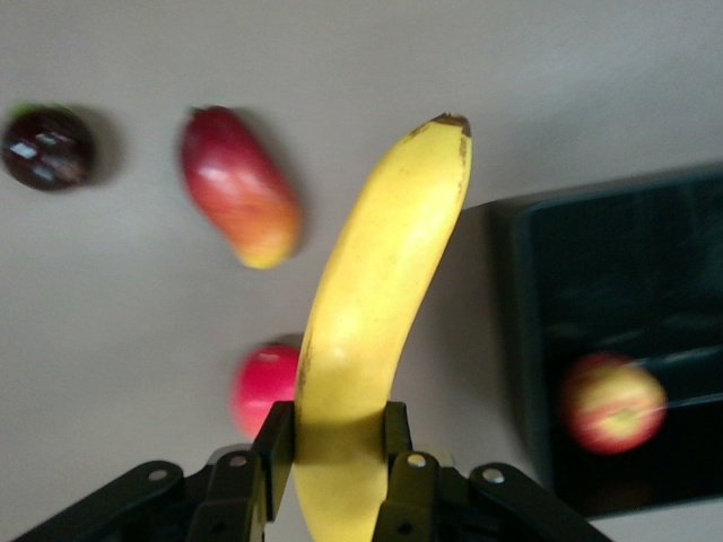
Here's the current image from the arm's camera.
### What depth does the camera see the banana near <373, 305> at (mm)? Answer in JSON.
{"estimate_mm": 135}

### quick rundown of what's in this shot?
A black gripper holds a banana over a grey surface with a mango-like fruit, a dark round fruit with a green top and a pinkish-red round one, plus a dark tray with a red-and-yellow apple in it.

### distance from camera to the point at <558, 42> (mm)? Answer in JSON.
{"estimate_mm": 330}

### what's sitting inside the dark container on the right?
a red-and-yellow apple

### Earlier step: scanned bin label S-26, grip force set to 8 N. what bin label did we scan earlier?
The scanned bin label was S-26.

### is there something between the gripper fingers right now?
yes, there is

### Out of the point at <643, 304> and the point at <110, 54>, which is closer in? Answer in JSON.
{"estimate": "point at <110, 54>"}

